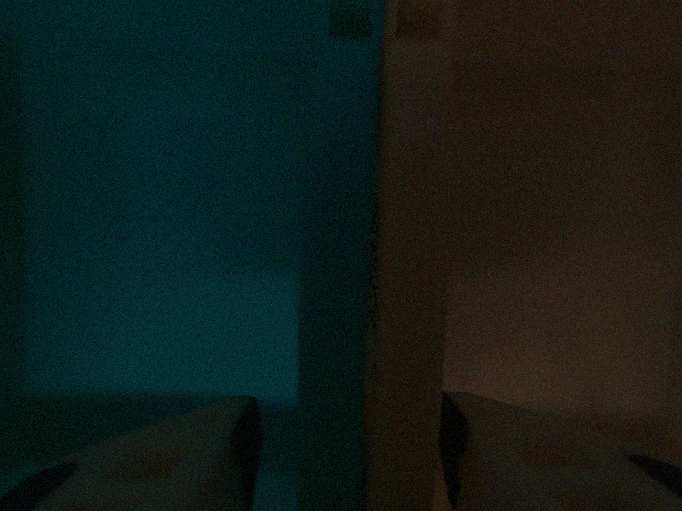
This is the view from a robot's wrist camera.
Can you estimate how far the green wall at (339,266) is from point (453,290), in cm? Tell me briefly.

~8.6 centimetres

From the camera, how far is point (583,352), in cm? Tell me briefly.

14.3 centimetres.

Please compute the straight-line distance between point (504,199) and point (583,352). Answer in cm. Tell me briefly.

Best guess: 6.1 centimetres.

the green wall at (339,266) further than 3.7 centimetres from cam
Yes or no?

Yes

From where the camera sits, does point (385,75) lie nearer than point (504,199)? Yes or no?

Yes

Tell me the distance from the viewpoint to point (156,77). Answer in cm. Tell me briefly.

13.1 centimetres or so.

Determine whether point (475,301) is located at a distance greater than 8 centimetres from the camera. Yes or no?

Yes

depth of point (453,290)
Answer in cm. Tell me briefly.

It's roughly 14.1 centimetres from the lens.

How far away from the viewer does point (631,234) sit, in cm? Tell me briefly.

About 13.9 centimetres.

